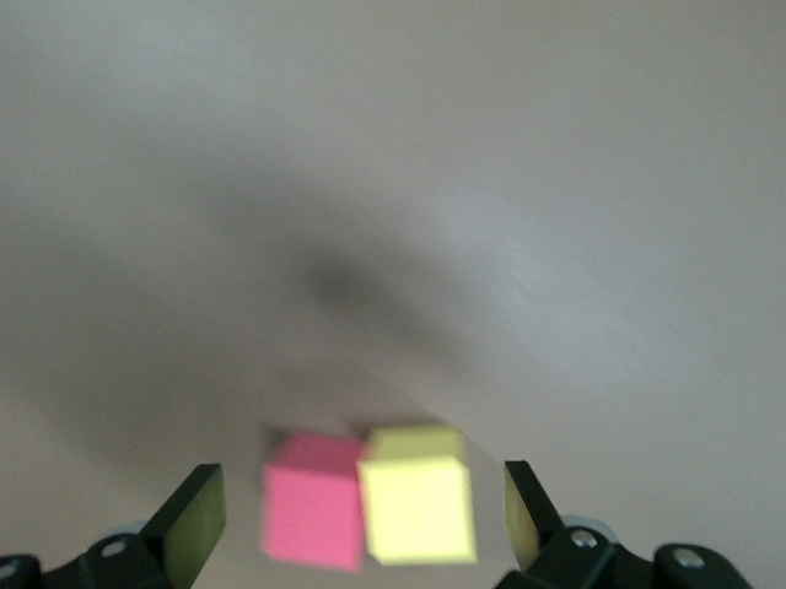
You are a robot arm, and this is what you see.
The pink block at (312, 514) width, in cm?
6.1
